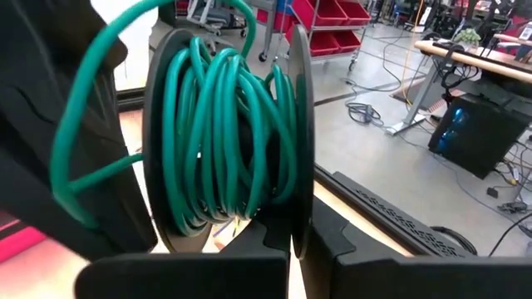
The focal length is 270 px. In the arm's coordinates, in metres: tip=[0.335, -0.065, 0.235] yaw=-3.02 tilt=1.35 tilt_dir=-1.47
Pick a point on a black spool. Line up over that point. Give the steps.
Black spool: pixel (303, 124)
Going straight down, the gripper lands at: (293, 196)
Offset right in the picture ≈ -0.003 m
Offset up in the picture ≈ -0.010 m, ignoring height (the point only appears above the landing spot because of the viewpoint)
Picture right, in the arm's axes = (cos(yaw), sin(yaw)) = (cos(-3.02), sin(-3.02)) = (-0.993, -0.121)
Picture up, in the arm's axes = (-sin(yaw), cos(yaw)) = (0.121, -0.993)
Move = offset right × picture right + offset up × picture up = -0.003 × (-0.993, -0.121) + (-0.010) × (0.121, -0.993) = (0.002, 0.010) m
Target = tip + move = (0.335, -0.065) + (0.002, 0.010) = (0.337, -0.055) m
Distance to move = √(0.002² + 0.010²) = 0.010 m
Already lined up (within 0.02 m)? 0.010 < 0.02, so yes
